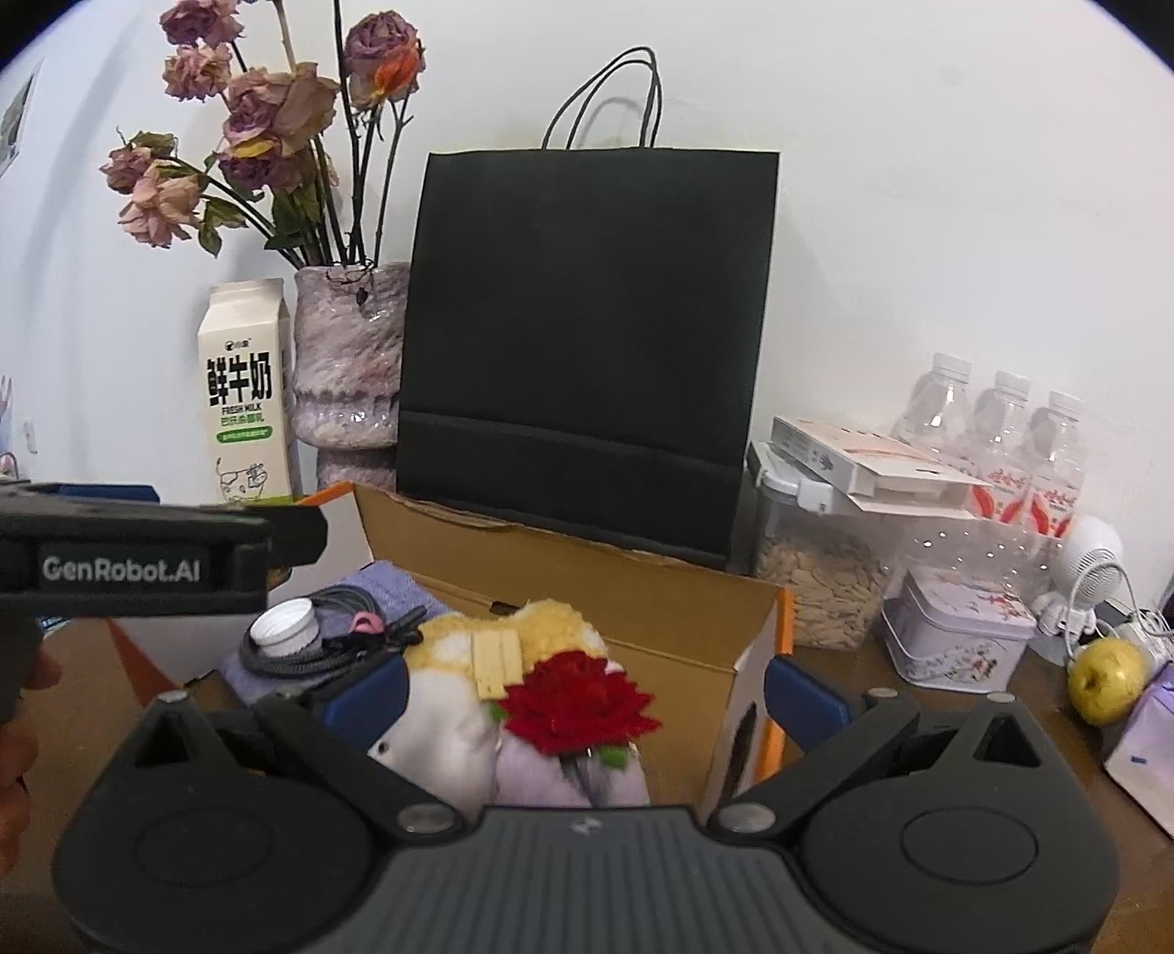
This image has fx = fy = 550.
- Estimate the red fabric flower's real width, not how big it looks in the image. Use millimeters.
- Roughly 52 mm
